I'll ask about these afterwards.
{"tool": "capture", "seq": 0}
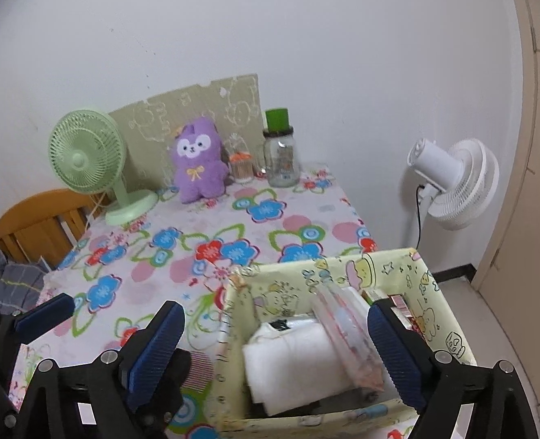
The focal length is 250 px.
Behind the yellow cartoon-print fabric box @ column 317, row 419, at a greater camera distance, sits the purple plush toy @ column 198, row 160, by 18.5 inches.
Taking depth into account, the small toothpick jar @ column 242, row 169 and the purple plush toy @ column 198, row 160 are 4.7 inches apart.
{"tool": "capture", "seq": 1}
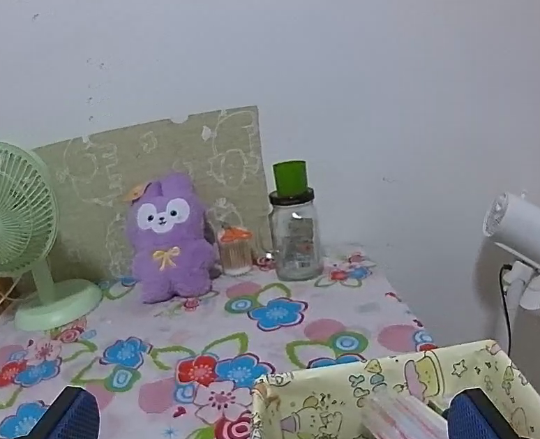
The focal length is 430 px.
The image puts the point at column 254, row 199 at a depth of 31.3 inches.
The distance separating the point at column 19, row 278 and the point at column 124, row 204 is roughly 11.6 inches.
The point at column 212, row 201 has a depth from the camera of 31.1 inches.
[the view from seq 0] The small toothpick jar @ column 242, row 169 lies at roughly 25.4 inches from the camera.
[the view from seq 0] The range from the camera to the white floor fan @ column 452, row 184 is 21.9 inches.
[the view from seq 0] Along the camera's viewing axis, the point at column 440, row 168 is 21.6 inches out.
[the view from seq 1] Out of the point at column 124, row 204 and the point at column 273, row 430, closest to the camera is the point at column 273, row 430.
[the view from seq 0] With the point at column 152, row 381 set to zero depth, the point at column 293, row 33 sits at 17.9 inches.
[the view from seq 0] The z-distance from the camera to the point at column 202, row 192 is 23.6 inches.
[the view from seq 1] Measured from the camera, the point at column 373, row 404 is 11.3 inches away.
